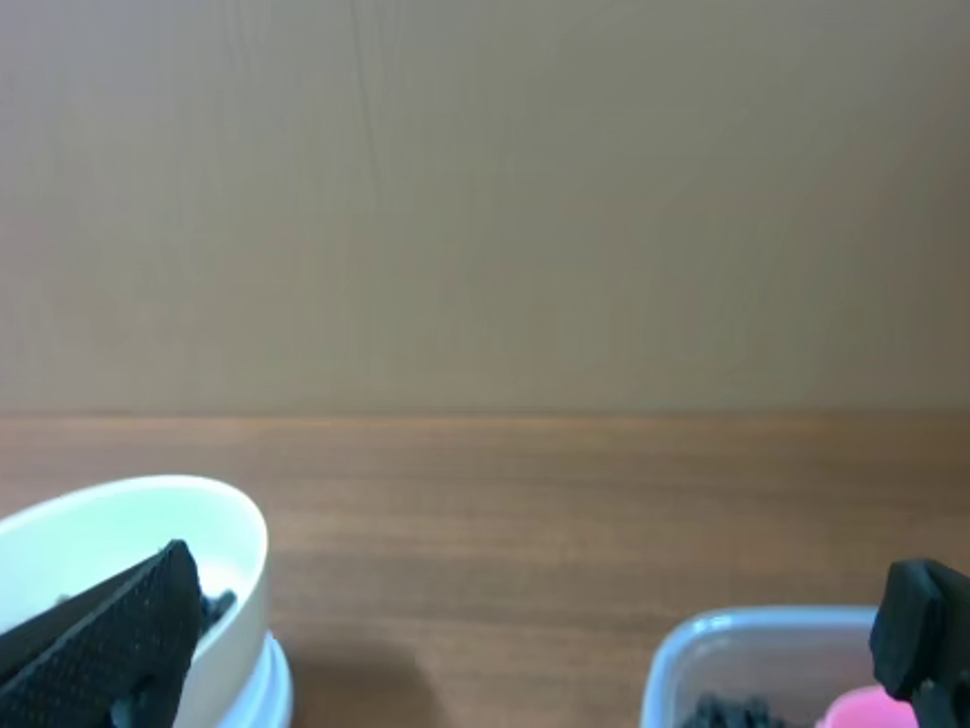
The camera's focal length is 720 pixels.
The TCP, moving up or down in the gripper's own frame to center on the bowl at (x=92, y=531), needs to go 18.1 cm down.
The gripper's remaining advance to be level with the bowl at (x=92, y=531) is 22.2 cm.
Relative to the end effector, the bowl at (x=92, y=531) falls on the left.
